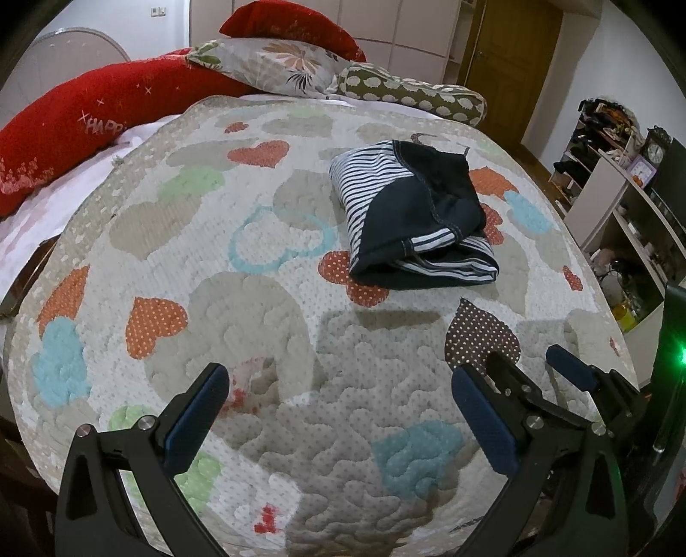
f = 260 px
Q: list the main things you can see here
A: bed, quilt, folded striped garment, pillows, door, shelves, gripper
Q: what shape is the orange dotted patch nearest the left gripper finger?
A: a heart
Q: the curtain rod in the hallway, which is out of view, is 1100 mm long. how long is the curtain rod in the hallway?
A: the curtain rod in the hallway is 1100 mm long.
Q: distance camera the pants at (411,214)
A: 7.4 inches from the camera.
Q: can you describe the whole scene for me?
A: it's a bedroom with a bed under a pale patterned quilt, and a folded black and white striped garment is lying on it. red and patterned pillows sit at the far end, with a brown door and cluttered shelves off to the right. dark gripper fingers reach in from the bottom of the view.
